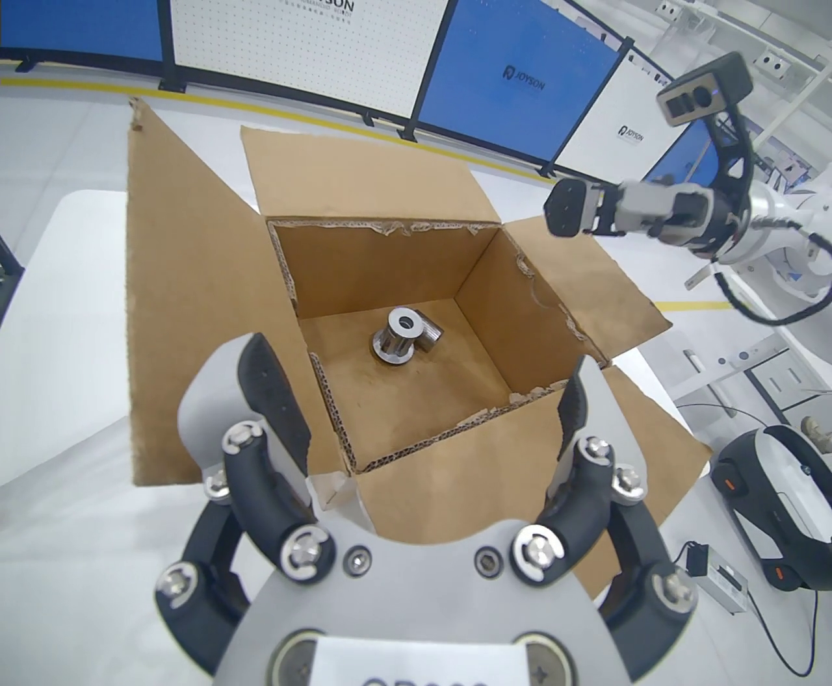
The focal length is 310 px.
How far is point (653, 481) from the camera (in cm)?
22.8
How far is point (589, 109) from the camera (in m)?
2.48
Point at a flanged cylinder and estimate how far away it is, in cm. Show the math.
Pixel: (394, 342)
Edges: (383, 360), (416, 312)
Size in the image = √((416 − 383)² + (360 − 312)²) = 58 px
Real size ≈ 7.5 cm
Depth = focal length × real size ÷ size in the image = 310 × 7.5 ÷ 58 = 40.1 cm
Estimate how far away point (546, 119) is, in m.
2.48
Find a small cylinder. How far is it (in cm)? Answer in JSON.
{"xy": [431, 334], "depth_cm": 42.5}
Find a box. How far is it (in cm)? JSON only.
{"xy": [449, 442], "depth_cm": 21.1}
